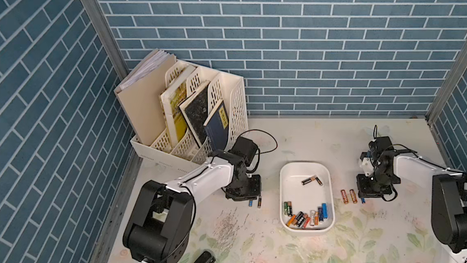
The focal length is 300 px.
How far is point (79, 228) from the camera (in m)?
0.858
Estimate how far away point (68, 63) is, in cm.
81.2
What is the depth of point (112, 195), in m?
1.044
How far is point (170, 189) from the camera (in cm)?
53.2
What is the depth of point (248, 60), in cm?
107.1
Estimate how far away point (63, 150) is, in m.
0.793
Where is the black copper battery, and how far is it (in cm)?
(306, 180), 102.8 cm
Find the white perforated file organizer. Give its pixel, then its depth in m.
(204, 107), 1.018 m
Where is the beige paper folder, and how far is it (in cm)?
(139, 91), 90.6 cm
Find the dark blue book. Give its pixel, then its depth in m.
(218, 125), 1.055 m
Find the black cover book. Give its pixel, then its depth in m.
(194, 109), 0.993 m
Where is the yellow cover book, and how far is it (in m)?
(175, 122), 0.996 m
